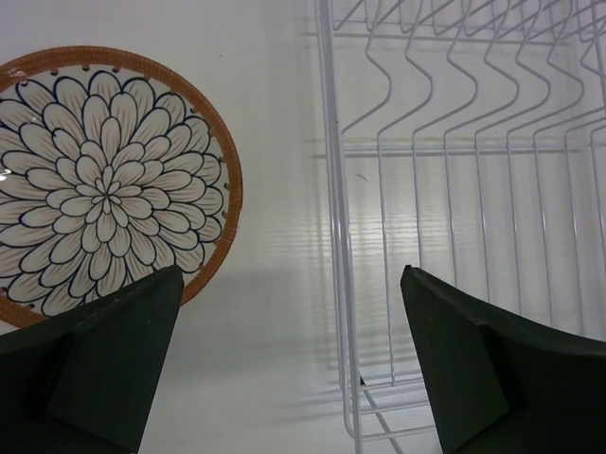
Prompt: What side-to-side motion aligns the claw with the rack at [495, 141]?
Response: 0.187 m to the right

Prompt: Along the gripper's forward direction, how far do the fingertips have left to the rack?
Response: 0.202 m

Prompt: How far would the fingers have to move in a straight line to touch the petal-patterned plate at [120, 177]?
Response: 0.200 m

